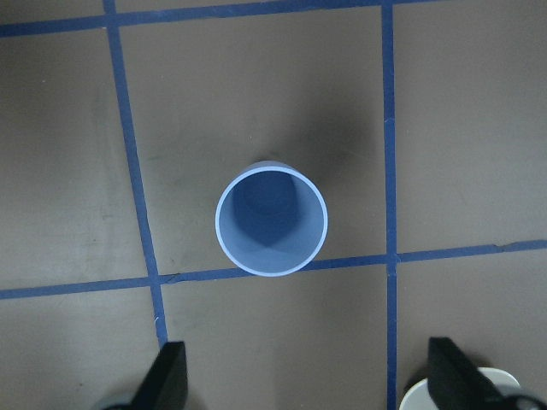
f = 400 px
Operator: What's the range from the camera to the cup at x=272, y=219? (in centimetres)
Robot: 37.9 centimetres.
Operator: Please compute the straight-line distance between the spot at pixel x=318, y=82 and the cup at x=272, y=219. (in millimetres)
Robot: 132 millimetres.
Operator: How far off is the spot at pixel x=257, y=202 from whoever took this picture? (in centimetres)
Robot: 37.8 centimetres.
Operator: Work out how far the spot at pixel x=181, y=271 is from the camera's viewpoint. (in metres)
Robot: 0.393 metres.
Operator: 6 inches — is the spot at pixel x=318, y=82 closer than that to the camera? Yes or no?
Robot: No.
